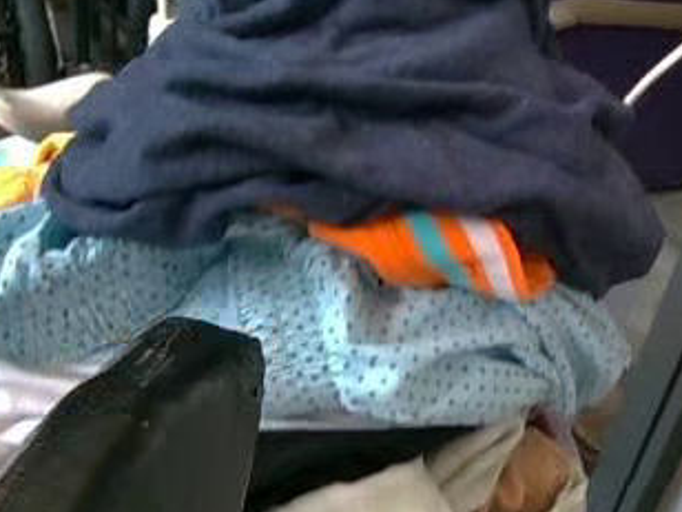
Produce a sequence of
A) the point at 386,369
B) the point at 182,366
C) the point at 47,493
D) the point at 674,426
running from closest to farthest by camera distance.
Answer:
the point at 47,493
the point at 182,366
the point at 386,369
the point at 674,426

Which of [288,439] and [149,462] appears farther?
[288,439]

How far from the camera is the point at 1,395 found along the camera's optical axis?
0.299 m

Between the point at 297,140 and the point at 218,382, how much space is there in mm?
206

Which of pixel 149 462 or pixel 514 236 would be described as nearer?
pixel 149 462

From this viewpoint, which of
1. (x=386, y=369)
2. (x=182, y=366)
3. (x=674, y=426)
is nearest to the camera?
(x=182, y=366)

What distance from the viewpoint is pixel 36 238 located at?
306mm

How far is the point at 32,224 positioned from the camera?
1.047 ft

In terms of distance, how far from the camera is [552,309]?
32.0 centimetres

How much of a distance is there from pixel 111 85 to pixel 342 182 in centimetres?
9.8

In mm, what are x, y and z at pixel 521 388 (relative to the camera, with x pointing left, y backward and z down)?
(-64, -315, 48)

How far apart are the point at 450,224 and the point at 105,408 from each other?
227 mm

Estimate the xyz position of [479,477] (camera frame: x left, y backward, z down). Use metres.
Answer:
(-0.052, -0.335, 0.084)

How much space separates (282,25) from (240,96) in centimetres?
3.7

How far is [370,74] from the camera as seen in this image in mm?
302

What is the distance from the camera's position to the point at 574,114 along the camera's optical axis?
1.015ft

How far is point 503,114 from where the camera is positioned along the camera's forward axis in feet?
0.994

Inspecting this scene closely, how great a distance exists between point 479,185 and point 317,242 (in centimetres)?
5.8

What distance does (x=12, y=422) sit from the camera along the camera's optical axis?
30.0cm

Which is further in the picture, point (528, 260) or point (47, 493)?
point (528, 260)

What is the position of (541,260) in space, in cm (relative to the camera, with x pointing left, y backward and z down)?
(-7.1, -31.3, 0.1)

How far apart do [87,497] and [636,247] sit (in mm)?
304

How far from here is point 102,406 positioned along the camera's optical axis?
0.078 meters
